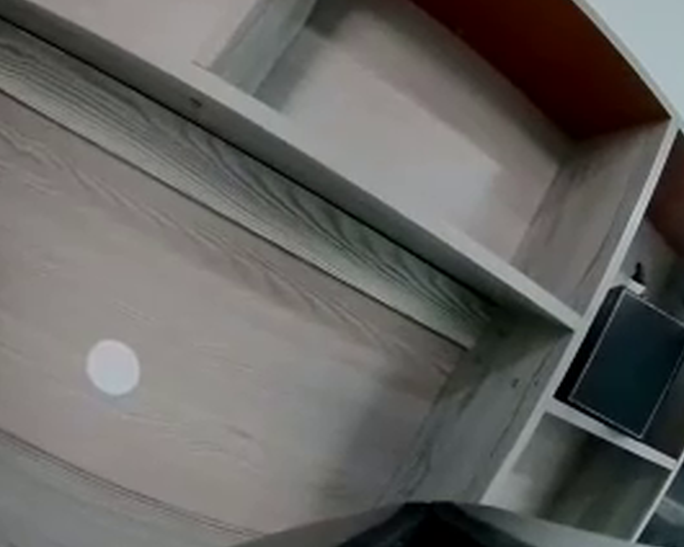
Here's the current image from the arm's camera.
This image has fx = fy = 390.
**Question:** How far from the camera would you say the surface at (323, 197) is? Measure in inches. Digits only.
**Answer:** 13

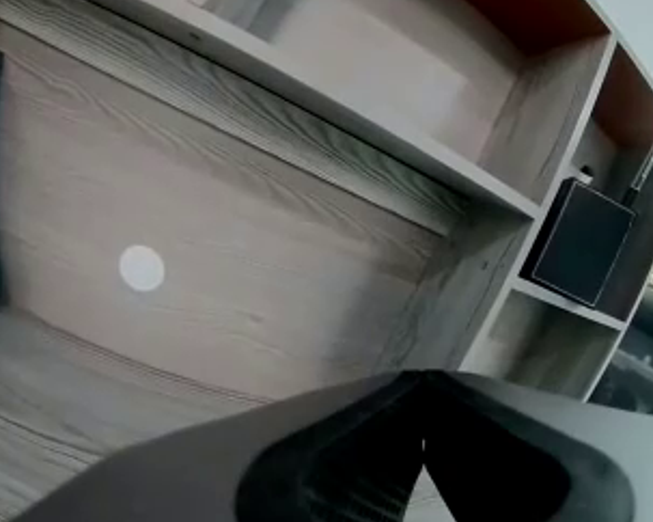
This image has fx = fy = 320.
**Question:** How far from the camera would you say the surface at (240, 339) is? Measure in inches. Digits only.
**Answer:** 15

